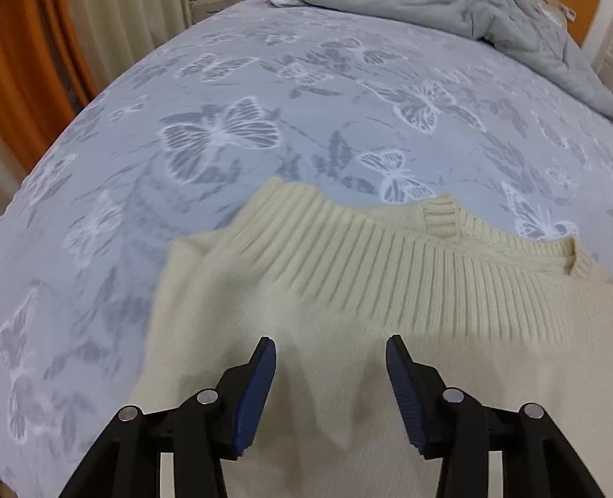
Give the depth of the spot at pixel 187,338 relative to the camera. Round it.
12 centimetres.

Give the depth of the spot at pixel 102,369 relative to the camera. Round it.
14 centimetres.

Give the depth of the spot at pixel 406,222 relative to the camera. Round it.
18 centimetres.

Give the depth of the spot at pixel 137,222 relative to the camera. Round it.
20 centimetres.

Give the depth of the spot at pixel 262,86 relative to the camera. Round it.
31 centimetres.

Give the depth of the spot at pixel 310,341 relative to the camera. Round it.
13 centimetres.

